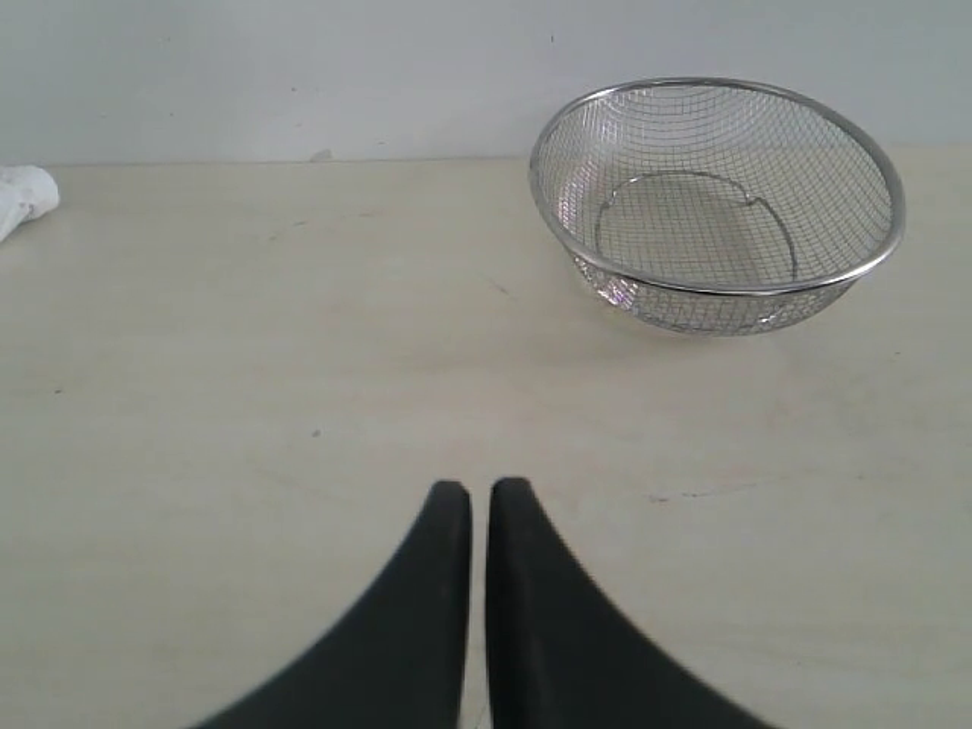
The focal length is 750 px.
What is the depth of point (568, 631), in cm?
7.6
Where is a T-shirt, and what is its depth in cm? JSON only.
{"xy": [23, 195], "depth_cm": 59.7}
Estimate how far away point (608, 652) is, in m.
0.07
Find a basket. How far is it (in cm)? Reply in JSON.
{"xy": [714, 198], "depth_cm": 56.8}
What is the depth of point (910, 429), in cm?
36.8
